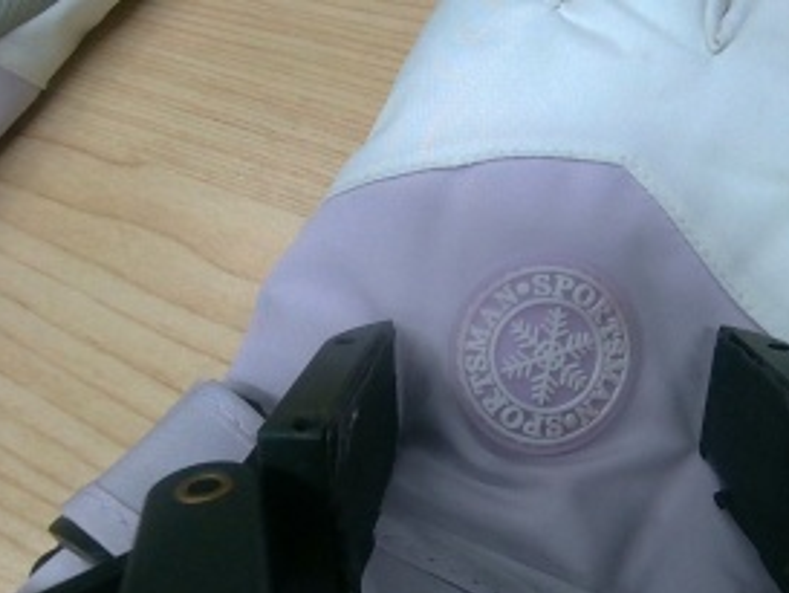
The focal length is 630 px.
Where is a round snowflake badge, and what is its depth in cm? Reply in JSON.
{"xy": [544, 339], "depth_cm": 9.1}
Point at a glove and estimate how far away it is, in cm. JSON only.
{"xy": [651, 172], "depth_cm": 9.4}
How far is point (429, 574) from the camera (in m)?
0.09
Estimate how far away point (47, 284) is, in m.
0.14
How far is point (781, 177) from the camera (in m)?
0.10
